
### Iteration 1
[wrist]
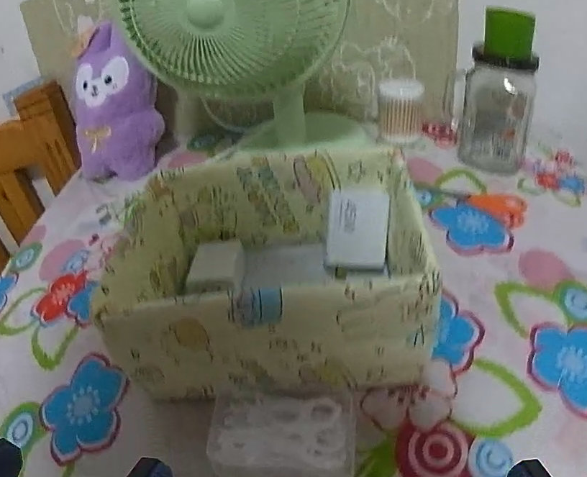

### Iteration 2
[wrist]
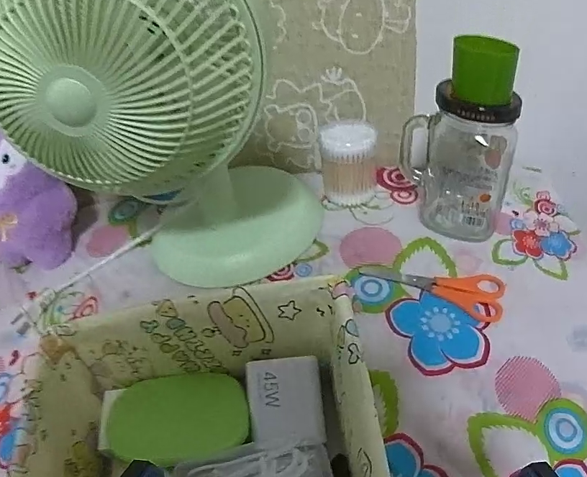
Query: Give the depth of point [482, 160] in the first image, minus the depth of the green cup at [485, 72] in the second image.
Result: 166 millimeters.
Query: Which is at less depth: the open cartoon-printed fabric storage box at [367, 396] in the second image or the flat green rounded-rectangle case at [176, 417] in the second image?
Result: The open cartoon-printed fabric storage box.
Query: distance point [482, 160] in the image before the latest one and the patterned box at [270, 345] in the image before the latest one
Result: 350 millimeters.
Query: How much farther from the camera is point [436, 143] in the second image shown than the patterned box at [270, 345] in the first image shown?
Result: 118 millimeters.
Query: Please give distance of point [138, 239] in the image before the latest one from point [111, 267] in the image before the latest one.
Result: 43 millimeters.
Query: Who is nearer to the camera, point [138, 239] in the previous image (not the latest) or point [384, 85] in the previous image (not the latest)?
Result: Point [138, 239] in the previous image (not the latest).
